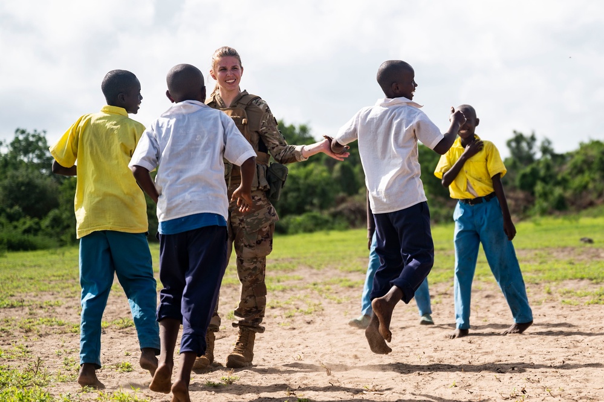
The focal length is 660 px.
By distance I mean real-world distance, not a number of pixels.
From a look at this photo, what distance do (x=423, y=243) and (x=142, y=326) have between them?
6.49 feet

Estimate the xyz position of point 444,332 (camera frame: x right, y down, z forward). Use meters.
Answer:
(1.35, 1.25, 6.23)

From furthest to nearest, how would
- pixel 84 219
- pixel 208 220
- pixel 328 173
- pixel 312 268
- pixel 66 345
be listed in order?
pixel 328 173
pixel 312 268
pixel 66 345
pixel 84 219
pixel 208 220

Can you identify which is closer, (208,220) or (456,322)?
(208,220)

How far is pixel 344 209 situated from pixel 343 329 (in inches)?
1216

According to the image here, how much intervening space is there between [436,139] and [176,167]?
1.75 meters

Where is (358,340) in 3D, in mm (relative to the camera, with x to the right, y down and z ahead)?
(506, 1251, 5902)

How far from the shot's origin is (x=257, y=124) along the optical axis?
5.01 metres

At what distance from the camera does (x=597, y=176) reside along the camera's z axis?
43.5 meters

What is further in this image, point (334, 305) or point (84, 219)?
point (334, 305)

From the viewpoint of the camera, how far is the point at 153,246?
72.4 ft

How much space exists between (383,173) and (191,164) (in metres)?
1.38

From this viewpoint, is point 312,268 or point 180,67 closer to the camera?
point 180,67

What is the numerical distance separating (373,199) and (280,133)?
102cm

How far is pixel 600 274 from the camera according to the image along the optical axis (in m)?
9.90

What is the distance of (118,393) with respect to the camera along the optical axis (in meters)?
4.02

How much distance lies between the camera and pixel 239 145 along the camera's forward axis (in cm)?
394

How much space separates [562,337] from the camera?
5.61 m

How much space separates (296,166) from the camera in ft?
147

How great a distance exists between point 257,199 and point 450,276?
678cm

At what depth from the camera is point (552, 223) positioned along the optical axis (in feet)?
102

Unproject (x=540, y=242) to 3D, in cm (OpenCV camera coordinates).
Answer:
(670, 116, 1847)

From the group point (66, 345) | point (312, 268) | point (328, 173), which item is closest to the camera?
point (66, 345)
